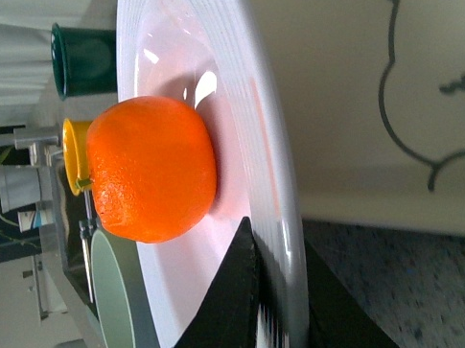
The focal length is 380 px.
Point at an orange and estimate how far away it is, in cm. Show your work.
Position in the image: (150, 149)
Edges: (142, 97), (162, 241)
Size in the image = √((162 - 142)² + (241 - 97)²) = 145 px
Physical size ≈ 6.3 cm
Distance = focal length · physical size / size in the image = 380 · 6.3 / 145 = 16.5 cm
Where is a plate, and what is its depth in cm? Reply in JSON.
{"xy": [190, 48], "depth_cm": 17.0}
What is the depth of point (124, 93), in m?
0.250
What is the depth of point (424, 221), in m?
0.131
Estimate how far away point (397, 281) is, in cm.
14.8
